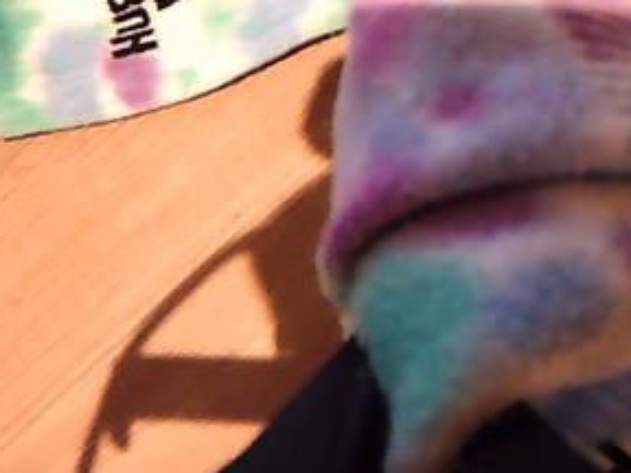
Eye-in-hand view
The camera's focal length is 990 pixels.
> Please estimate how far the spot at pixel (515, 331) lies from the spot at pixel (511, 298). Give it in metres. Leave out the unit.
0.003
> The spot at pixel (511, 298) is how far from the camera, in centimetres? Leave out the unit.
9.8
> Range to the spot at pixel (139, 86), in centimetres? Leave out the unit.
25.7
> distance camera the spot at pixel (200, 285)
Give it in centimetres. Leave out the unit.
25.6
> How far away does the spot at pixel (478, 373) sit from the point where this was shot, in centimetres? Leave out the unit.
9.7
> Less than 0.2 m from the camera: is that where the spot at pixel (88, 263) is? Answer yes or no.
No.
